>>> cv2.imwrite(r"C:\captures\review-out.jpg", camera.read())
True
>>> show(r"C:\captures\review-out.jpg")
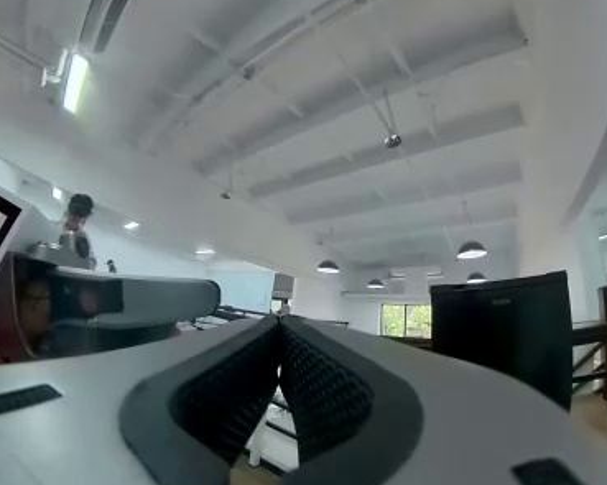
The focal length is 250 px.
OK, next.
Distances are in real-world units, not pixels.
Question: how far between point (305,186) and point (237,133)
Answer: roughly 2.00 metres

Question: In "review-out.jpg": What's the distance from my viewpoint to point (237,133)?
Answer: It's roughly 3.76 metres from the lens.

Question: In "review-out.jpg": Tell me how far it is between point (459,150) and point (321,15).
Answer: Best guess: 3.27 metres.

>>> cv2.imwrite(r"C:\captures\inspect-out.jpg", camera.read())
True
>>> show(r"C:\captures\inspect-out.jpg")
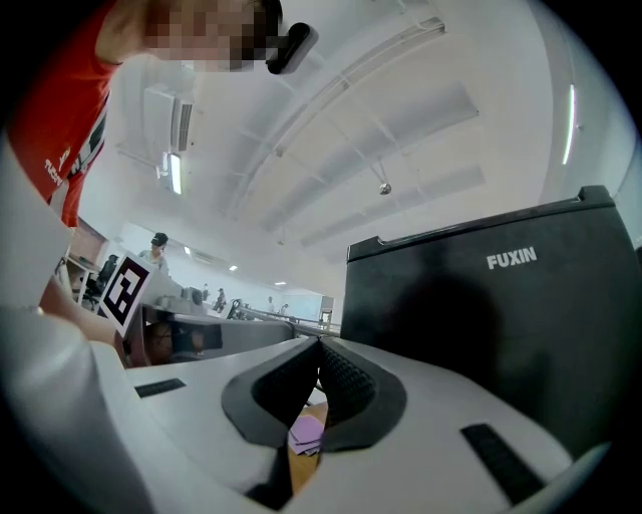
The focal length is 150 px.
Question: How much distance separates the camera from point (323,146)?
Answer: 2.28 metres.

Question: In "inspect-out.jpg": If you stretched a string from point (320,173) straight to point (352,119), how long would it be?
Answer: Approximately 1.21 metres.

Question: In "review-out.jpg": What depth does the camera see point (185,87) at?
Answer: Point (185,87) sits about 2.60 metres away.

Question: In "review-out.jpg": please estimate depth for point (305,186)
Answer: Point (305,186) sits about 5.30 metres away.

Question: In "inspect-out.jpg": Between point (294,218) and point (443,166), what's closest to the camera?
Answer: Point (443,166) is closer to the camera.

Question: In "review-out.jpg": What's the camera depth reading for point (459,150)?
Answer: The depth is 3.68 metres.

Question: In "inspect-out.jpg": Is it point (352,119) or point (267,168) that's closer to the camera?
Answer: The nearer one is point (352,119).

